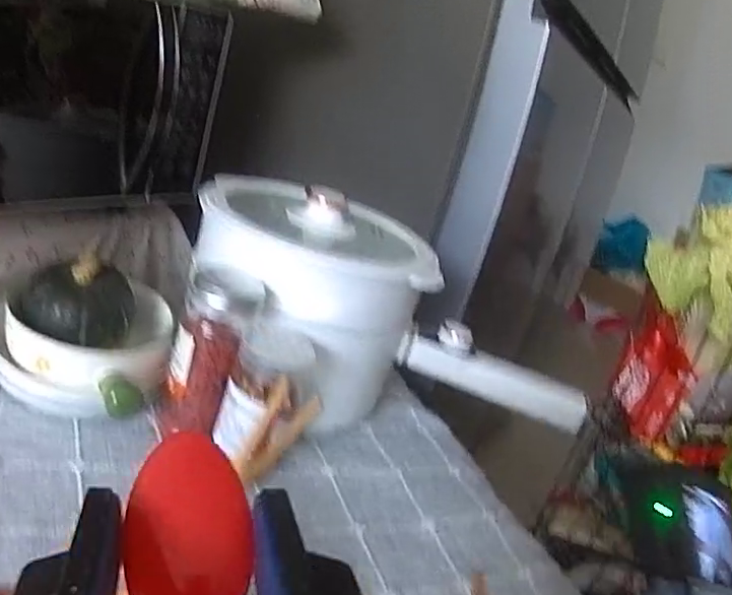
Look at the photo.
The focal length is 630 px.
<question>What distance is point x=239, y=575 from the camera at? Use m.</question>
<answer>approx. 0.105 metres</answer>
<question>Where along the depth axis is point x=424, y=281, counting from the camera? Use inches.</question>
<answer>approx. 21.1 inches</answer>
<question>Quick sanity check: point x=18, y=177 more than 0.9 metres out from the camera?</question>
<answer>no</answer>
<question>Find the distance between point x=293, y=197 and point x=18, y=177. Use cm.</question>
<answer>approx. 28.3 centimetres</answer>
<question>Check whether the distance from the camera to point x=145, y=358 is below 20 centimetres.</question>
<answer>no</answer>
